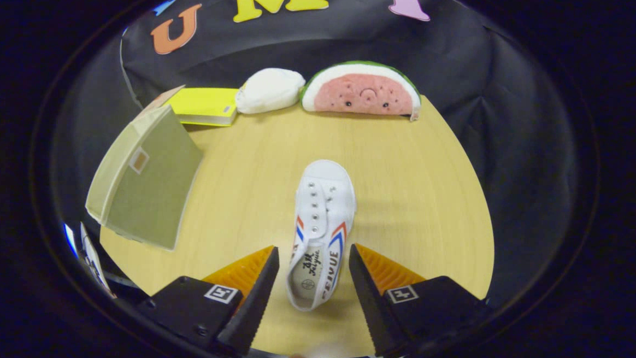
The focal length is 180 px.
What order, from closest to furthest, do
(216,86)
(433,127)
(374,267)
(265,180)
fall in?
(374,267) < (265,180) < (433,127) < (216,86)

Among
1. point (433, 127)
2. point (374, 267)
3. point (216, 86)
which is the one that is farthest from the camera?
point (216, 86)

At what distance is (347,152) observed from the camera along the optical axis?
12.60 inches

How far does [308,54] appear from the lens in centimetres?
43.6

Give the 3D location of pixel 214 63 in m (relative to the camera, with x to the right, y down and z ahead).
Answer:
(-0.382, -0.487, 0.417)

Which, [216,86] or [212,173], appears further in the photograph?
[216,86]

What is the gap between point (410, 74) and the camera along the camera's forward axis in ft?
1.513

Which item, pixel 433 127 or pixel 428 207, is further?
pixel 433 127

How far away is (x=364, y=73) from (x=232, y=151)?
341 millimetres

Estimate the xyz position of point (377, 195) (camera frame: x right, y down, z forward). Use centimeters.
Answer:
(9.1, 3.0, 26.0)

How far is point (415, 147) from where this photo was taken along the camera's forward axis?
1.076 feet

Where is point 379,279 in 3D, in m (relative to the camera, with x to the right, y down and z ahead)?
(0.039, 0.074, 0.090)

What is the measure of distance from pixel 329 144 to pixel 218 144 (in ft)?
0.846

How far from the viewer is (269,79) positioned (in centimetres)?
34.5

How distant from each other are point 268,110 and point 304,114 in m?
0.097

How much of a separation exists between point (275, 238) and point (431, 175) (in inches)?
11.61

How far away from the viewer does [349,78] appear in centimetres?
31.1

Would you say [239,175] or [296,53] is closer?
[239,175]

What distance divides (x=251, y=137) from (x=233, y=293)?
0.362 meters

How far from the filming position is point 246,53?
1.346 feet

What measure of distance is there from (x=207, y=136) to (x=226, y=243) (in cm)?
32.5

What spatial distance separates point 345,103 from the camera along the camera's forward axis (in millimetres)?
360

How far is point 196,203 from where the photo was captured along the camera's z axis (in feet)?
0.854
